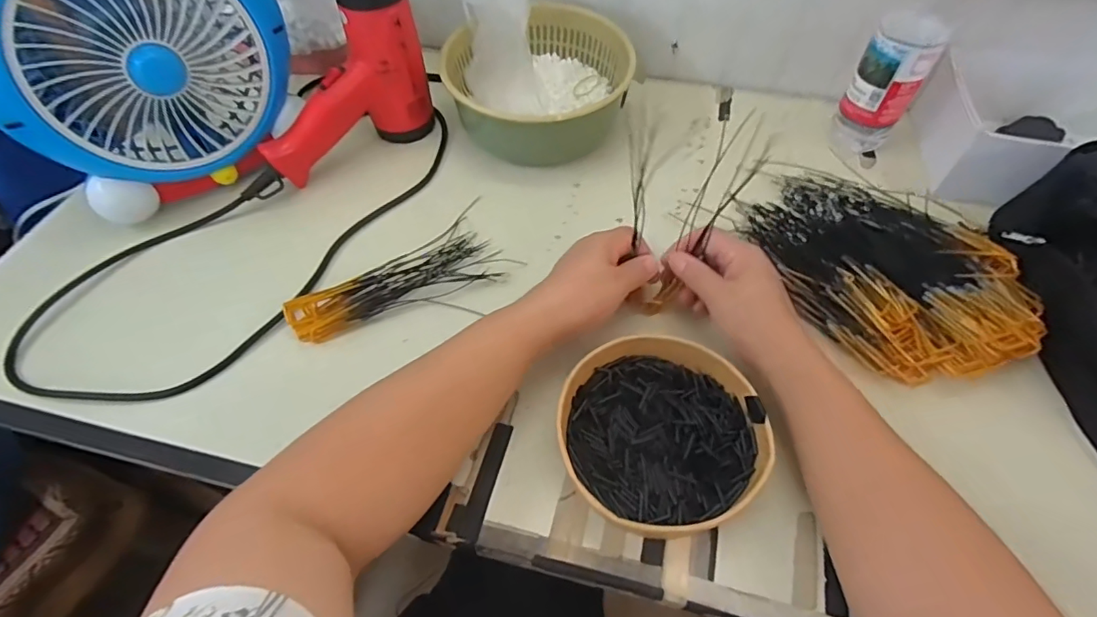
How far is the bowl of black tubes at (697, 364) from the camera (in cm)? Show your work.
Edges: (557, 436), (774, 436)
Actual size ~ 15.9 cm
Apparent size = 774 - 557 = 217 px
Focal length ~ 520 px
Depth = focal length * actual size / apparent size = 520 * 15.9 / 217 = 38.1 cm
